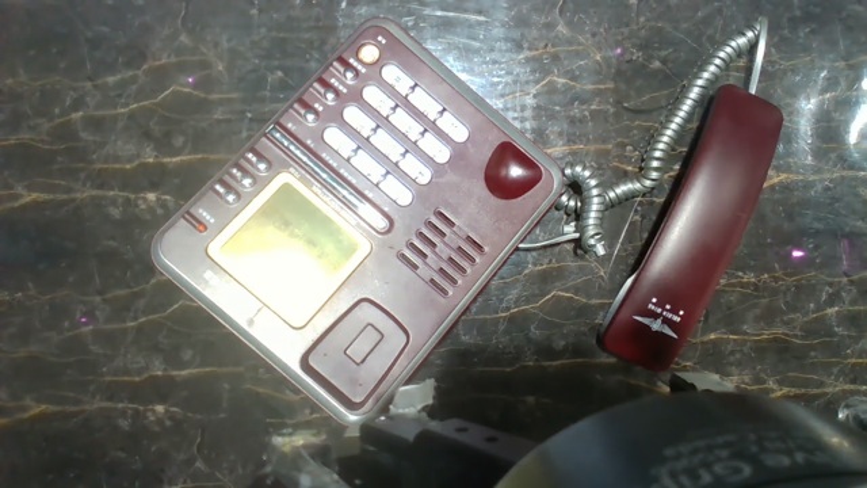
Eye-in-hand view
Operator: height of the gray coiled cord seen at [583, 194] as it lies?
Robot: Approx. 3.9 cm.
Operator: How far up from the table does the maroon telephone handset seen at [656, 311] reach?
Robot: Approx. 3.5 cm.
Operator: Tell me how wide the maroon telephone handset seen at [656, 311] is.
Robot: Approx. 4.9 cm.
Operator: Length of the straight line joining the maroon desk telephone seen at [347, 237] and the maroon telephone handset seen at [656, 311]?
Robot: Approx. 19.9 cm.
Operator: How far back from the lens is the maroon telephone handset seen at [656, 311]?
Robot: Approx. 38.9 cm.
